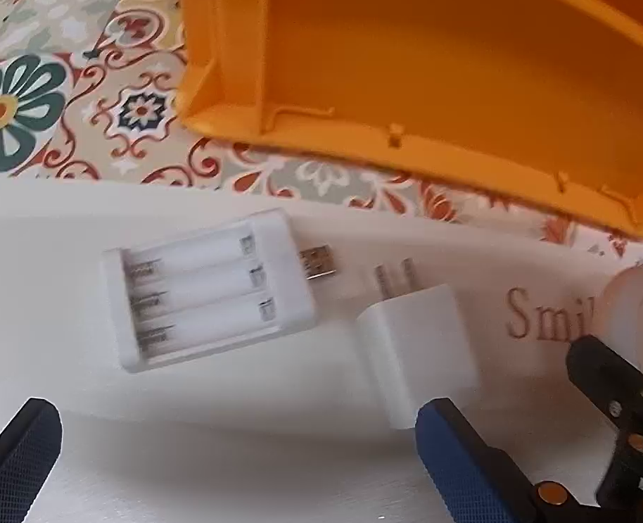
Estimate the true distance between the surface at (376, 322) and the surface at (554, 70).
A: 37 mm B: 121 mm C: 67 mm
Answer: B
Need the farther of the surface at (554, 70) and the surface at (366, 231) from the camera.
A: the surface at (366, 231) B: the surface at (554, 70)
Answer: A
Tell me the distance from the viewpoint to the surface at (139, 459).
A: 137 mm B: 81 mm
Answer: A
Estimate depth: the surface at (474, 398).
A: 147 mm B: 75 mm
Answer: A
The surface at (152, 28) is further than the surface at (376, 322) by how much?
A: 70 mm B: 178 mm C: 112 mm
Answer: A
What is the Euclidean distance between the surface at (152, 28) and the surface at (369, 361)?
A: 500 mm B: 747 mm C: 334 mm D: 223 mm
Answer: D
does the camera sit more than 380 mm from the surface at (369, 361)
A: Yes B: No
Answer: B
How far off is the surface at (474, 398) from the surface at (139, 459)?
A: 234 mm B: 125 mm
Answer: B
